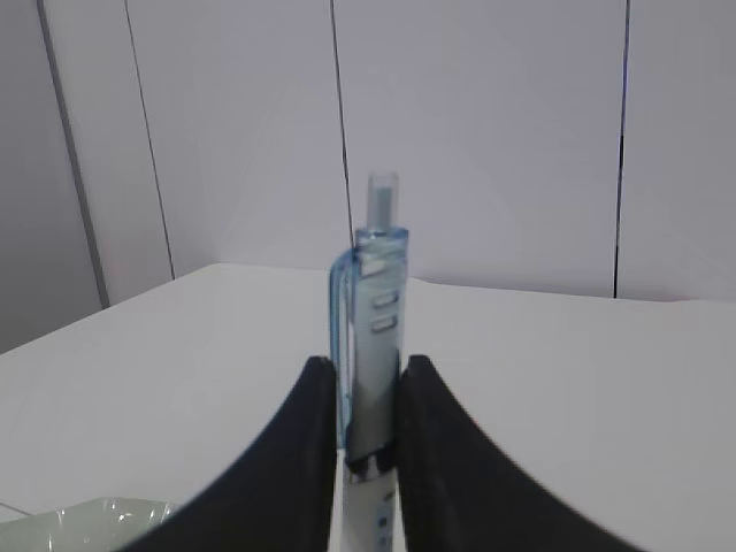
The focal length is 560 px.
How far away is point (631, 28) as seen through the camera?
26.96 inches

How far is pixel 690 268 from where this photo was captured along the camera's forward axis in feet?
2.417

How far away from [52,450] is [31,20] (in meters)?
0.847

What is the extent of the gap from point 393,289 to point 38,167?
113.9cm

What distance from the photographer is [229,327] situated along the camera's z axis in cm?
75.4

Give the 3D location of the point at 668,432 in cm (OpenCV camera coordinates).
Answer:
(24.4, 14.7, 46.5)

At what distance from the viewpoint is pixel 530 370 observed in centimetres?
58.1

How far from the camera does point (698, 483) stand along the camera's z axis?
40.4 cm

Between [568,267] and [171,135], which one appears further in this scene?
[171,135]

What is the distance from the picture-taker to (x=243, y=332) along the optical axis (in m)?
0.729

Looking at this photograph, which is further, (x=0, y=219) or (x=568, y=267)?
(x=0, y=219)

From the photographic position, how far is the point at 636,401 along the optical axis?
1.682ft

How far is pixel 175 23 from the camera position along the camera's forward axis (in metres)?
0.935

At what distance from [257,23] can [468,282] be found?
51.5cm

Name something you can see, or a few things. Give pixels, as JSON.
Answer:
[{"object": "pale-blue clear-barrelled pen", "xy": [374, 334]}]

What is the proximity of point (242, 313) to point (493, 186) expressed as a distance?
1.313ft

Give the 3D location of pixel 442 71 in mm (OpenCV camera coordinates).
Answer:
(100, -253, 787)

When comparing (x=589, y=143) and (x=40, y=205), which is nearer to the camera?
(x=589, y=143)
